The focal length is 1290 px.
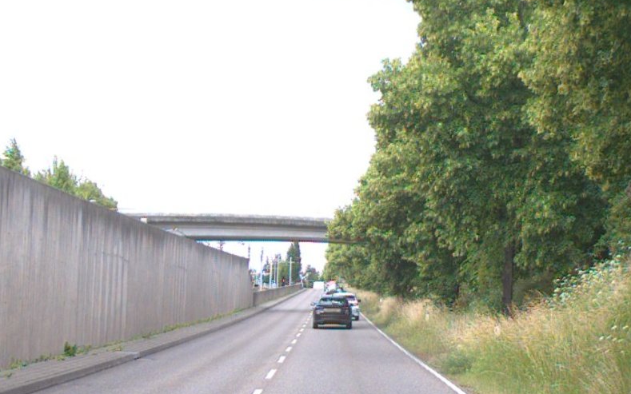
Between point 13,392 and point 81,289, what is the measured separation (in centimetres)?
1042

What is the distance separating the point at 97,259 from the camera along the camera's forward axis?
102 feet

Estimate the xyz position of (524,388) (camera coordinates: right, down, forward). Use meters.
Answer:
(3.35, 2.94, 20.54)

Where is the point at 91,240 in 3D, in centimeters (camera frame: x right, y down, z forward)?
(-521, 98, 3030)

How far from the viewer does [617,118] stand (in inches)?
605

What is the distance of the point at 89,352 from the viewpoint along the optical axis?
29.2 m

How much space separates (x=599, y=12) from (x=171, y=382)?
1324 centimetres

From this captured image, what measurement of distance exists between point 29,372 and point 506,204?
16.0 metres

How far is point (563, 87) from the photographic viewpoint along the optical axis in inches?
549

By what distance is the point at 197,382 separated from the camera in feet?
77.0

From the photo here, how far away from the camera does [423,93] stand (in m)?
32.2

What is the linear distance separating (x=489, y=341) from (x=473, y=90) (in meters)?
9.22

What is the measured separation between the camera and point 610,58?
535 inches

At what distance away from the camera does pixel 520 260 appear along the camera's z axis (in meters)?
31.8

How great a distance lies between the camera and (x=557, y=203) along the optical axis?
31.5 m

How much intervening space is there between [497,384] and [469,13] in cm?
1391

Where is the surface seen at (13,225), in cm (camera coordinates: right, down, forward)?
(-529, 50, 2293)

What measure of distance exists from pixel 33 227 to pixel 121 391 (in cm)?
469
